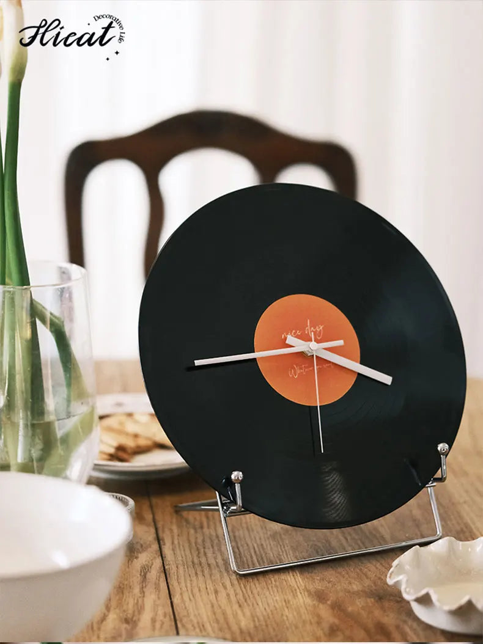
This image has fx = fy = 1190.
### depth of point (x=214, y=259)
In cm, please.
103.3

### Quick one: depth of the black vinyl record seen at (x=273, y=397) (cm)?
103.4

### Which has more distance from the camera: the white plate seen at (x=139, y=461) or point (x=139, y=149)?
point (x=139, y=149)

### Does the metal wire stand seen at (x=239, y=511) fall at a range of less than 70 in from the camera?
Yes

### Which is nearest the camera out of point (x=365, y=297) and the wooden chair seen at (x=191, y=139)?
point (x=365, y=297)

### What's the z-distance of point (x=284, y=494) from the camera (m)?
1.017

